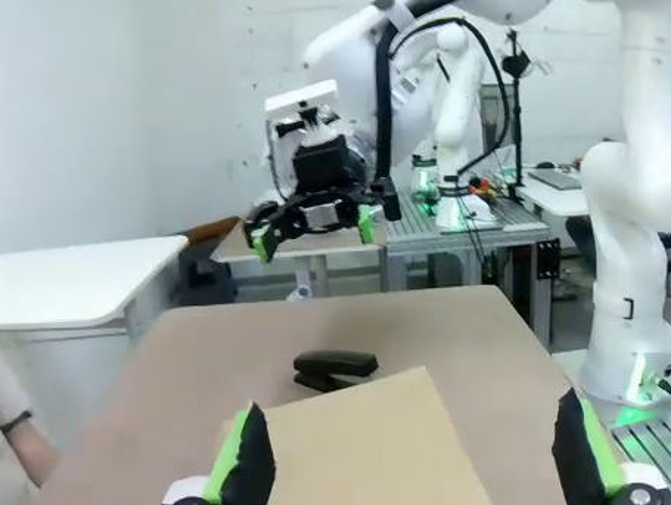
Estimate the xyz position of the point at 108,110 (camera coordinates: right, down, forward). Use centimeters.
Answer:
(-119.6, -73.7, 256.0)

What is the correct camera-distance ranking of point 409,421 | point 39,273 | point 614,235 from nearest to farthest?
point 409,421 → point 614,235 → point 39,273

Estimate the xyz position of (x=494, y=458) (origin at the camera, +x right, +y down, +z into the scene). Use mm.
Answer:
(151, 200, 474)

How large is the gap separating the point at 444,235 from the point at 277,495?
4.926 ft

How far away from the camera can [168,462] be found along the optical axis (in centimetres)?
50.8

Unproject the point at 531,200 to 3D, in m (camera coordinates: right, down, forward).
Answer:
(0.763, -0.205, 1.982)

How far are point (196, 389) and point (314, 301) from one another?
30.2 centimetres

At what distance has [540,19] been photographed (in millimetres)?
3051

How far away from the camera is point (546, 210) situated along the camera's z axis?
184.9cm

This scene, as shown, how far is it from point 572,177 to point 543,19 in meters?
1.45

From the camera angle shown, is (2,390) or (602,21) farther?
(602,21)

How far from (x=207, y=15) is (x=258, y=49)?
389 millimetres

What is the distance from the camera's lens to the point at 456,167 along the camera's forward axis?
1839 mm

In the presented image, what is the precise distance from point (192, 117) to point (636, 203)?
2.91 m

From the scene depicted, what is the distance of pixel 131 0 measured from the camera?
2.75m

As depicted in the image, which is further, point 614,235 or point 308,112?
point 614,235

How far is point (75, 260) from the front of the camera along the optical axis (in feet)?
4.20

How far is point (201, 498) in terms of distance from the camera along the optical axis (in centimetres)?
10.0

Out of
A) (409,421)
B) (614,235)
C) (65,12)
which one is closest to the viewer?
(409,421)

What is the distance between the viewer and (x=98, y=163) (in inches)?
96.68

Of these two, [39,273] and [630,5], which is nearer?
[630,5]

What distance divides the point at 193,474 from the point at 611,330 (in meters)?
0.61

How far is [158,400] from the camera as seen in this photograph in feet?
2.06
